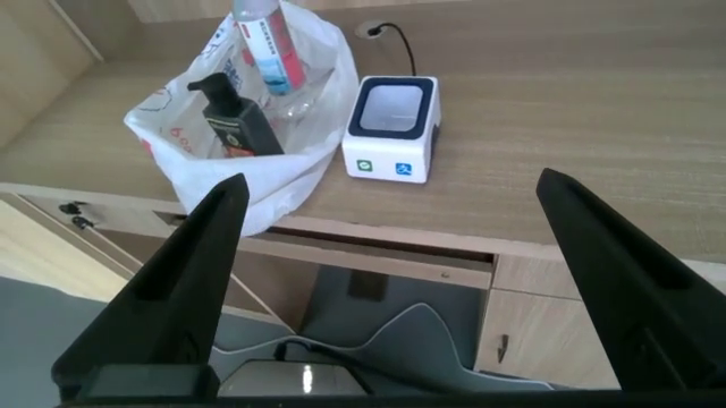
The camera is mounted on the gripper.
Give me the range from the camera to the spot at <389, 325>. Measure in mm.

Depth: 1074 millimeters.

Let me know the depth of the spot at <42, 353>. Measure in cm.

124.5 centimeters, roughly.

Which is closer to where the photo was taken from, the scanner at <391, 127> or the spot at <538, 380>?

The closer one is the scanner at <391, 127>.

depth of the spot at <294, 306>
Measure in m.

Its depth is about 1.075 meters.

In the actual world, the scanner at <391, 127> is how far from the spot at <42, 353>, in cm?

151.5 centimeters or so.

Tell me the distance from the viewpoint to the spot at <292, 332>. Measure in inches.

About 44.0 inches from the camera.

